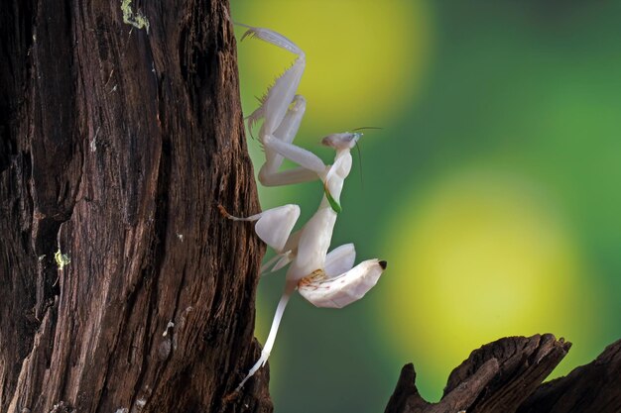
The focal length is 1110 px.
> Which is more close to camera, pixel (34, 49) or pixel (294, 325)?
Pixel (34, 49), by the look of it.
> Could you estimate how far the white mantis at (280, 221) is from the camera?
The depth is 17.7 cm.
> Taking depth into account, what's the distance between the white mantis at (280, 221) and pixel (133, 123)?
I'd say 2.9 cm.
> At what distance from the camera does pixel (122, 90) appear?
Roughly 16.4 cm.
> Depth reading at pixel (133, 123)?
Estimated at 16.4 cm.
